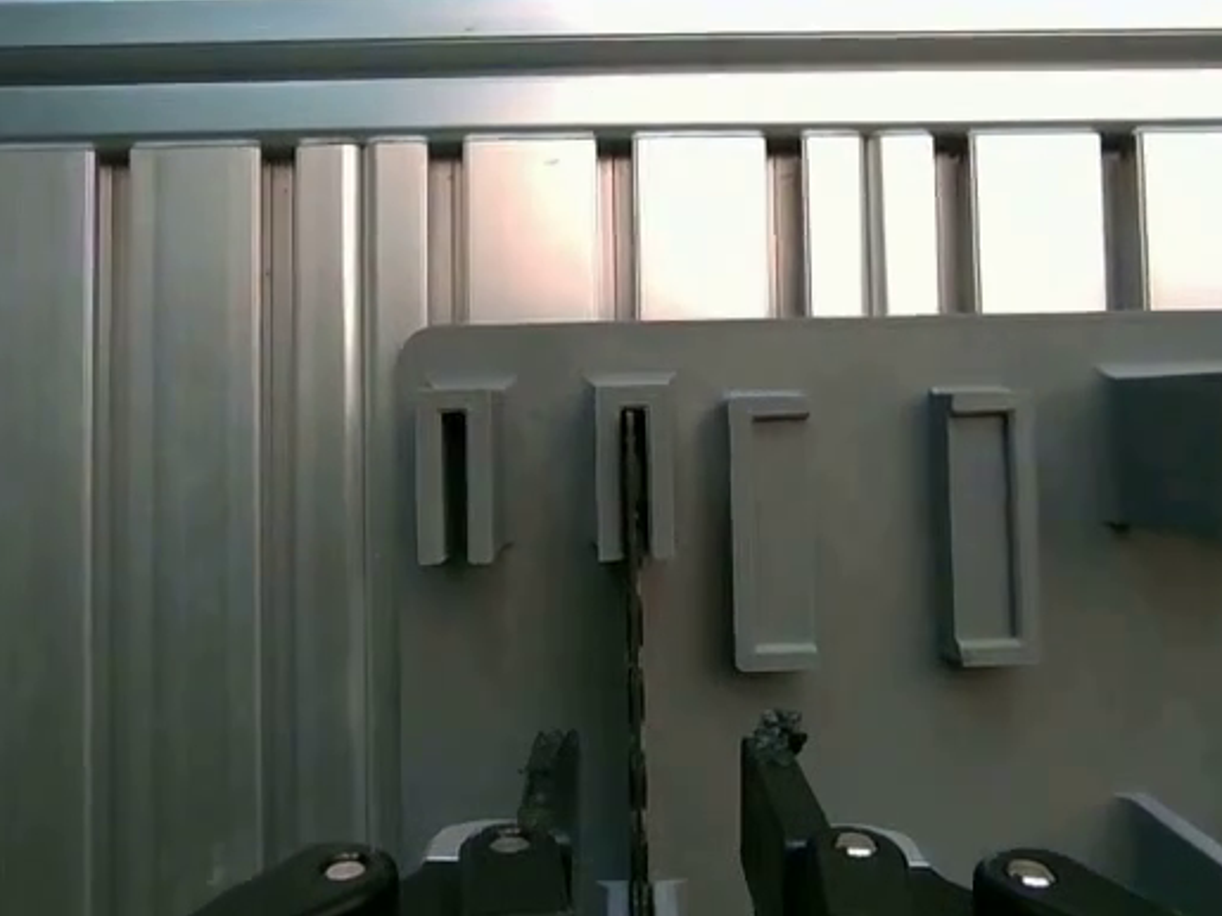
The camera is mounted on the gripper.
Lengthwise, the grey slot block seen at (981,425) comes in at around 0.059 m.
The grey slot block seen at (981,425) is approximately 0.020 m in width.
